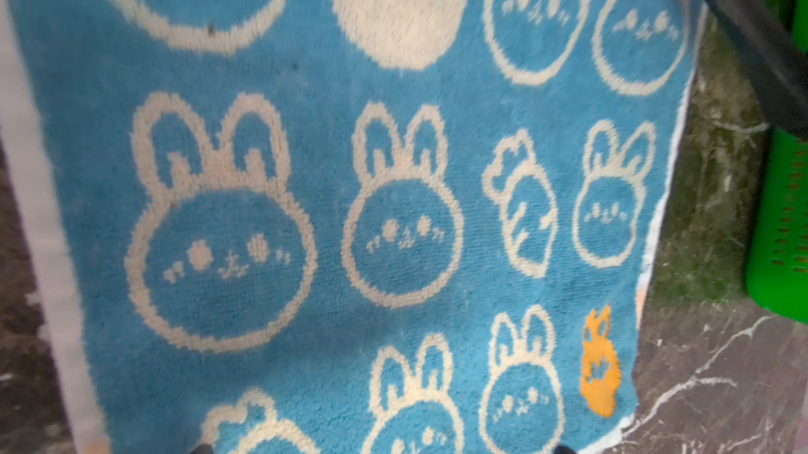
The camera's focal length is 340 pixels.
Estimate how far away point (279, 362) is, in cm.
11.3
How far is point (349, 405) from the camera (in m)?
0.13
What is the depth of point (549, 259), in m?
0.16
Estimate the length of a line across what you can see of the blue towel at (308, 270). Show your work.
Actual size ≈ 27.1 cm
Opposite edges: (38, 270), (649, 270)
Size in the image = 649 − 38 = 611 px
